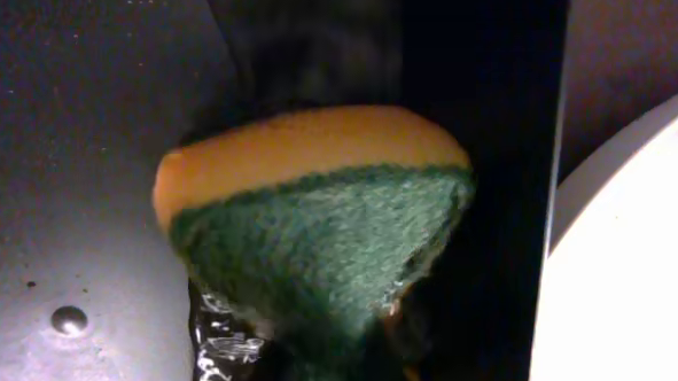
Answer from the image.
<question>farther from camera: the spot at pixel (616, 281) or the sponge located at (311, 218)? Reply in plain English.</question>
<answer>Comparing the spot at pixel (616, 281) with the sponge located at (311, 218), the object at greater depth is the spot at pixel (616, 281).</answer>
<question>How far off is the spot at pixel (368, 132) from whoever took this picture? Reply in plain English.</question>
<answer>In camera coordinates, the spot at pixel (368, 132) has a depth of 68 mm.</answer>
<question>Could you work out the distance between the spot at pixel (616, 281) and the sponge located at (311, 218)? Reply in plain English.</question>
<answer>A straight line from the spot at pixel (616, 281) to the sponge located at (311, 218) would be 102 mm long.</answer>
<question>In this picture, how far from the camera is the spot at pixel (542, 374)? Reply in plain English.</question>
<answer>The spot at pixel (542, 374) has a depth from the camera of 114 mm.</answer>
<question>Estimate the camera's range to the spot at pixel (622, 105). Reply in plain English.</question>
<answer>The z-distance from the camera to the spot at pixel (622, 105) is 105 mm.</answer>
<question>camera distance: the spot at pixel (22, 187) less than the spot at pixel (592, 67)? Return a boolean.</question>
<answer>true</answer>
